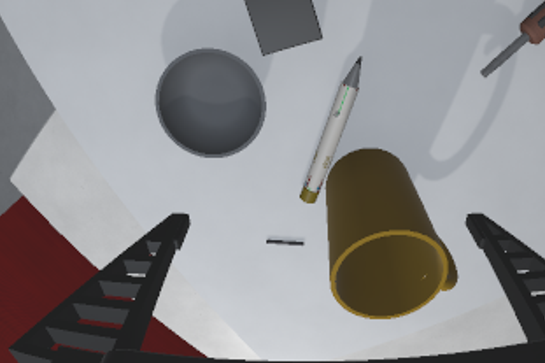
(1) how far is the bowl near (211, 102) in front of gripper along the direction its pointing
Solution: Roughly 17.1 cm.
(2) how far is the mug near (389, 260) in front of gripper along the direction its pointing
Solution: Roughly 10.9 cm.
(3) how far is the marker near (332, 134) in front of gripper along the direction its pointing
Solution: Roughly 15.8 cm.
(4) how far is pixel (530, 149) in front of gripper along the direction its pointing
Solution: Roughly 16.7 cm.
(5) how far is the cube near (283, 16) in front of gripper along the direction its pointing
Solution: Roughly 13.6 cm.
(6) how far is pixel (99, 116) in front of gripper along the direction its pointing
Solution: Roughly 17.8 cm.
